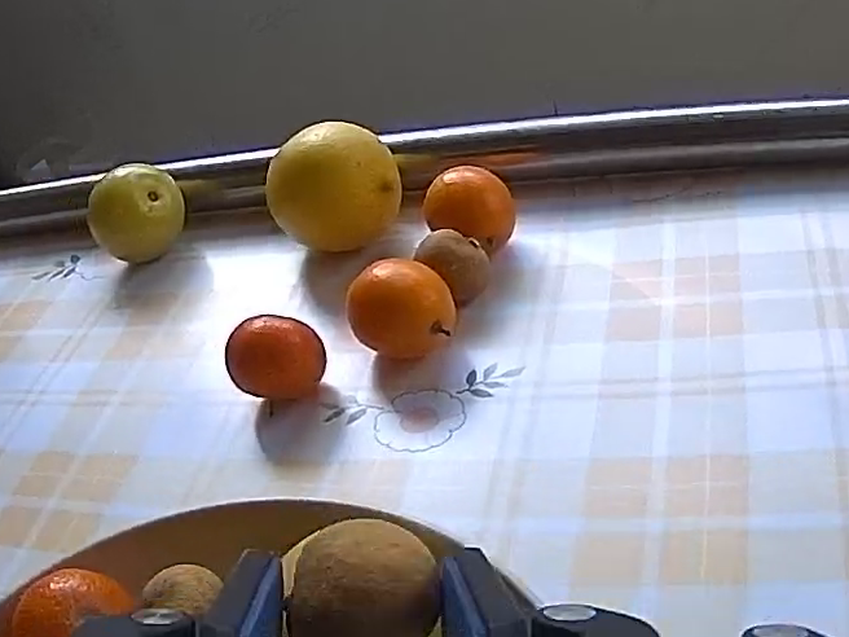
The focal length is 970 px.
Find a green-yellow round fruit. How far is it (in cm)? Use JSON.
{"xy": [335, 189], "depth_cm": 39.3}
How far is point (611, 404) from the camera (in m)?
0.302
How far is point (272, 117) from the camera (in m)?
1.602
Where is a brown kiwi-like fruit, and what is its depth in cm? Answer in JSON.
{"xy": [364, 580], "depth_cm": 13.0}
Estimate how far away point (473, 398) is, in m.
0.324
